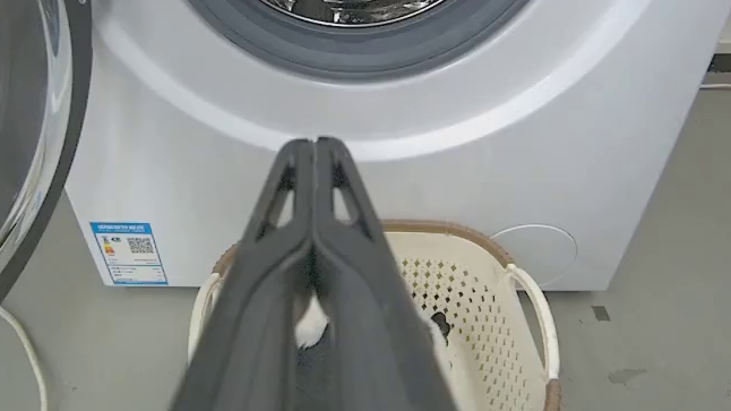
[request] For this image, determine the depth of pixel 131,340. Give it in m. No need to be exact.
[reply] Its depth is about 0.66 m.
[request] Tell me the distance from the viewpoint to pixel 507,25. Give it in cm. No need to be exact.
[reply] Estimated at 46 cm.
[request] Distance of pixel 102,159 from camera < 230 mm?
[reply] No.
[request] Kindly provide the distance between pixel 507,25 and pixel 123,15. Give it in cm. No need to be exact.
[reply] 33 cm or so.
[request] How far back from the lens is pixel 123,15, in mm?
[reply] Depth: 443 mm.
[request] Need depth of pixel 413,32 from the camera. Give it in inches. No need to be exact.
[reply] Somewhere near 19 in.
